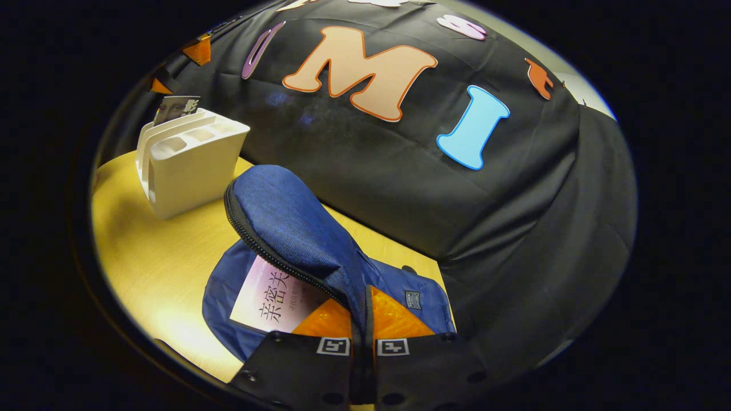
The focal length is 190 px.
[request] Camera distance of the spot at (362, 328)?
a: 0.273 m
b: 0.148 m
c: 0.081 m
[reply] c
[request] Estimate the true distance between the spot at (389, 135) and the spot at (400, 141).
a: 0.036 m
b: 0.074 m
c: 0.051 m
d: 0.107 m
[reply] a
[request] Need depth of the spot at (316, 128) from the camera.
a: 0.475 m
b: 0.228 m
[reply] a
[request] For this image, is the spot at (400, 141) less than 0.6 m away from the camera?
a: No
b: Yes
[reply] b
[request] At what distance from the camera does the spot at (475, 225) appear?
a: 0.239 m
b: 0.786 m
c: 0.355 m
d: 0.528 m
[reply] d
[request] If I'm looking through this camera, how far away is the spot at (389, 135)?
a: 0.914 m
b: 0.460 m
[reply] b
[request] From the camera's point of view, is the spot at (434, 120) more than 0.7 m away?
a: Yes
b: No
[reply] b
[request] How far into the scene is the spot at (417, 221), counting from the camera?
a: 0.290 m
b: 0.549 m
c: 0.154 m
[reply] b
